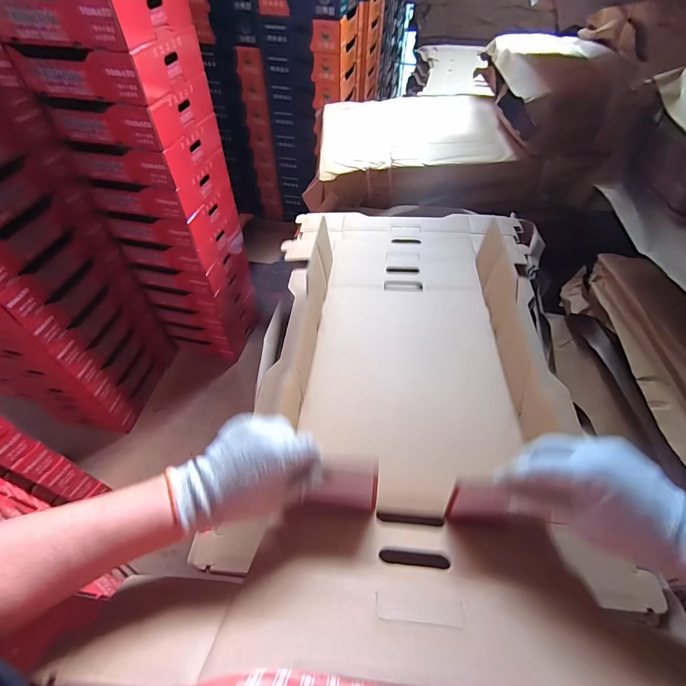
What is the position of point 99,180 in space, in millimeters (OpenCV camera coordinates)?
(-687, -460, 1020)

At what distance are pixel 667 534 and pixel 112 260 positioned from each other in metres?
1.393

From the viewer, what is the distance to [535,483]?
28.0 cm

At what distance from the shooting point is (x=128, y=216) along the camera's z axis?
1111 mm

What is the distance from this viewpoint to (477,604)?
0.933ft

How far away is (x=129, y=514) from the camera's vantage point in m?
0.262

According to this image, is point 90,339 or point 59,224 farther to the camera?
point 90,339

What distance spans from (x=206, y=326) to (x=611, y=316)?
4.451 feet

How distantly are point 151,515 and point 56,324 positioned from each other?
40.55 inches

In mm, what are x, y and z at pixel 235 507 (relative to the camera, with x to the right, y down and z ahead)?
(-84, 129, 283)

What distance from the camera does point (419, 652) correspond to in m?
0.254

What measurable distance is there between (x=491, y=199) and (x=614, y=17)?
0.572 meters

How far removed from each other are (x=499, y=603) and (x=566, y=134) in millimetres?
1108

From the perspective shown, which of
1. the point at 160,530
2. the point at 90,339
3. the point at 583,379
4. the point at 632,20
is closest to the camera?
the point at 160,530

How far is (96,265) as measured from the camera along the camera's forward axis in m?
1.118

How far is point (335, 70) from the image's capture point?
130.2cm

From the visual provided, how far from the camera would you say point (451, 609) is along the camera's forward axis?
0.282 metres

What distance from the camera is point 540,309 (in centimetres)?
70.5

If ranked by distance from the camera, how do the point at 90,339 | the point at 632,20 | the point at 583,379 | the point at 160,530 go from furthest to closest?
the point at 90,339
the point at 632,20
the point at 583,379
the point at 160,530

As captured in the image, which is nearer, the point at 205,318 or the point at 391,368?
the point at 391,368

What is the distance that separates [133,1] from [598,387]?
3.968 ft

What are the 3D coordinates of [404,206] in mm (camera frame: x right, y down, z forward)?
(169, -375, 989)

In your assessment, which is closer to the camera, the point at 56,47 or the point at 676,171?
the point at 676,171
